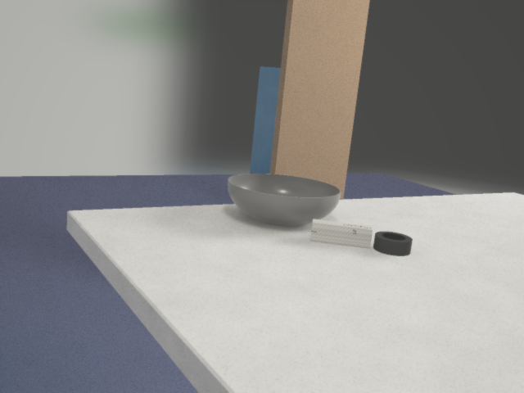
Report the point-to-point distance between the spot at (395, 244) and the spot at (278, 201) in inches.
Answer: 6.4
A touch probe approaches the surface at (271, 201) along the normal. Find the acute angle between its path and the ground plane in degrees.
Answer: 7
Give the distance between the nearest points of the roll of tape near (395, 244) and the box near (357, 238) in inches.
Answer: 0.2
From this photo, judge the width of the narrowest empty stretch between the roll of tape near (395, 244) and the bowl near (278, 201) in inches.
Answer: 3.0
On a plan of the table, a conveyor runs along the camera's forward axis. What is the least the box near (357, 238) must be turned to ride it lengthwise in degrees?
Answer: 85
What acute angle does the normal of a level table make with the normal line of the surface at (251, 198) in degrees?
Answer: 81
